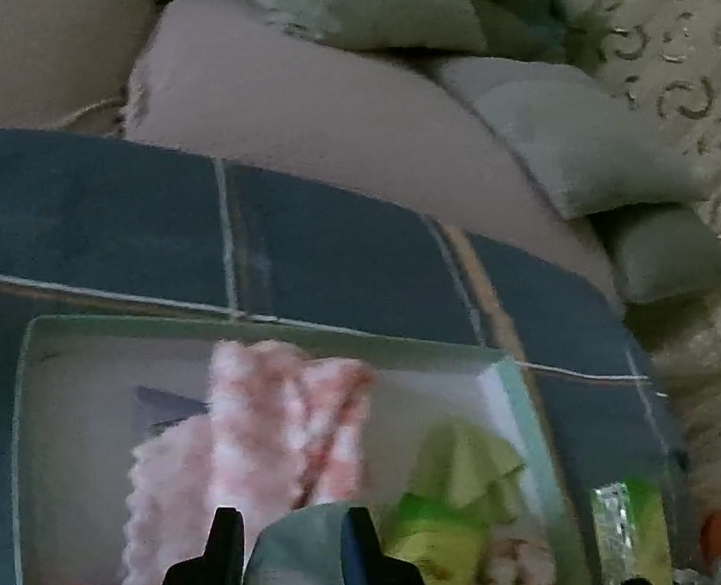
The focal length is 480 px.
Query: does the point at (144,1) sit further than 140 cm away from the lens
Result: no
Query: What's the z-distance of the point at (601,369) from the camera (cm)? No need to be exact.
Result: 44 cm
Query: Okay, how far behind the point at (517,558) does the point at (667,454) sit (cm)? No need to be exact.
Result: 20 cm
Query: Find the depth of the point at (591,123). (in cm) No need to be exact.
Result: 64 cm
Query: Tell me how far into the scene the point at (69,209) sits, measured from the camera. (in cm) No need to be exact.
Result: 24 cm
